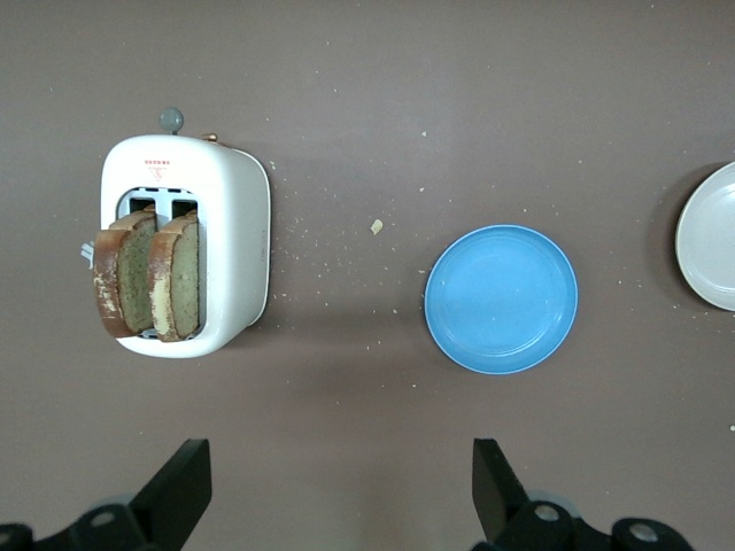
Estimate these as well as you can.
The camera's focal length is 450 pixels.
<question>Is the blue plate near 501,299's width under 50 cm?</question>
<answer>Yes.</answer>
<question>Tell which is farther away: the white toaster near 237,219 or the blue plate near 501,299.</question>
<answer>The blue plate.</answer>
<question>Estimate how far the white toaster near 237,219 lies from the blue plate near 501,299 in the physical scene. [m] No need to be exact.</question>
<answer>0.35 m.</answer>
